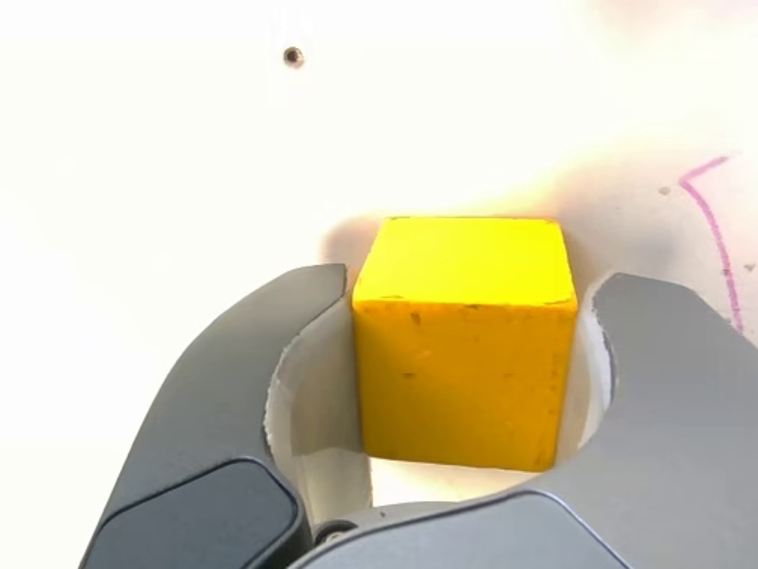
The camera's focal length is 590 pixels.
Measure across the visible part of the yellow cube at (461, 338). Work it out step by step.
Actual span: about 5.2 cm
Edge pixels: (451, 462), (471, 219)
Apparent span = sqrt((471 - 451)^2 + (462 - 219)^2) = 244 px
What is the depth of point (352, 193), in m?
0.133
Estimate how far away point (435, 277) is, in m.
0.107
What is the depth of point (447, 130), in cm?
12.2
